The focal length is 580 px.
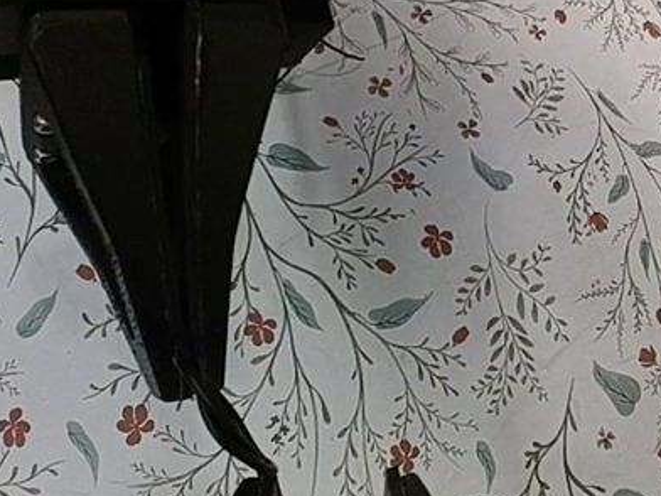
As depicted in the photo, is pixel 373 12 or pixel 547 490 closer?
pixel 547 490

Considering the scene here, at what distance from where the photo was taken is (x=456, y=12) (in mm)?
329

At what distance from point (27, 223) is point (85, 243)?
0.579 feet

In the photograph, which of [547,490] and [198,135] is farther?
[547,490]

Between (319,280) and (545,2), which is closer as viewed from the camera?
(319,280)

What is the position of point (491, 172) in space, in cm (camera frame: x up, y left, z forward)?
(3.9, -8.5, 29.5)

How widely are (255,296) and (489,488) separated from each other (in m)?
0.142

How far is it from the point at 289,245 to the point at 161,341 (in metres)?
0.169

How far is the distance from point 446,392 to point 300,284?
8.5cm

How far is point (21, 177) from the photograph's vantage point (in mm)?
280

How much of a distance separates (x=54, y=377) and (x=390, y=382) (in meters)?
0.159

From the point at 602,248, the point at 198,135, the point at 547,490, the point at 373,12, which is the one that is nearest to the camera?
the point at 198,135

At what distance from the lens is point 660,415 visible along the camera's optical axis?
10.12 inches

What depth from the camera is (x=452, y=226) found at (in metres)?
0.284

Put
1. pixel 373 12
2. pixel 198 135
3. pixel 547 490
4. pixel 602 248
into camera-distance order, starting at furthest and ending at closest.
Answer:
pixel 373 12, pixel 602 248, pixel 547 490, pixel 198 135

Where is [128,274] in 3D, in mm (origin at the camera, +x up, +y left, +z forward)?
(-5, 38, 103)

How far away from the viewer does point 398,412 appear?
0.835 feet

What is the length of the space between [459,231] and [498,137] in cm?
6.2

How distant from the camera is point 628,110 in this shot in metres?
0.314

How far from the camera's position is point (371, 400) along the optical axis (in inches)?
10.07

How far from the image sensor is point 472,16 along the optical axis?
32.9cm

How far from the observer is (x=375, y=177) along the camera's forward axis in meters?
0.290

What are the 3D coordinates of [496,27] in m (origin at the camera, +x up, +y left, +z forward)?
(0.135, -0.104, 0.327)
